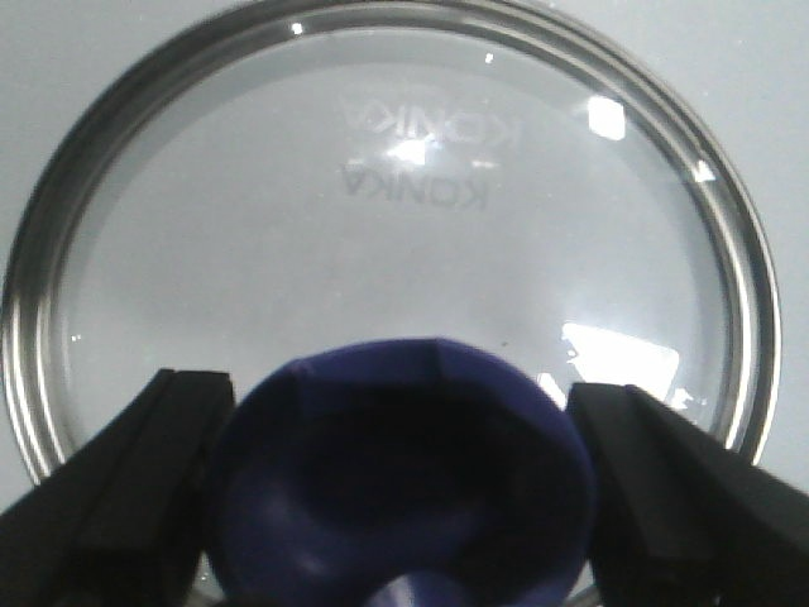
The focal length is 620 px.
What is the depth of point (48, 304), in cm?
14.8
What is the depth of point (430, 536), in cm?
8.9
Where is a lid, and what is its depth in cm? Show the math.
Location: (316, 176)
Endpoints: (17, 243), (756, 222)
Span in pixels = √((756 − 17)² + (243 − 222)²) = 739 px
True span ≈ 17.0 cm
Depth = focal length × true span ÷ span in pixels = 620 × 17.0 ÷ 739 = 14.3 cm
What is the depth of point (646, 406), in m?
0.095
